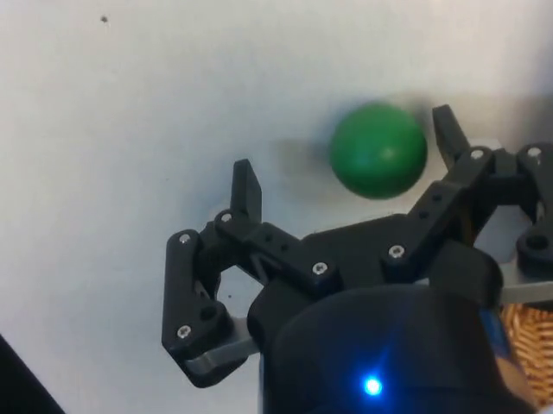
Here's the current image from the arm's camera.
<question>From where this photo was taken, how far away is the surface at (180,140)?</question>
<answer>Looks like 27.0 cm.</answer>
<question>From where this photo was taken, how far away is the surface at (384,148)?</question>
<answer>Looks like 21.5 cm.</answer>
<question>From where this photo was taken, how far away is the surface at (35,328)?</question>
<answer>Looks like 38.4 cm.</answer>
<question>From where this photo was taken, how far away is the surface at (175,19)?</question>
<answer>Looks like 22.9 cm.</answer>
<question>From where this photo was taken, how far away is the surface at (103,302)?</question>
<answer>Looks like 35.9 cm.</answer>
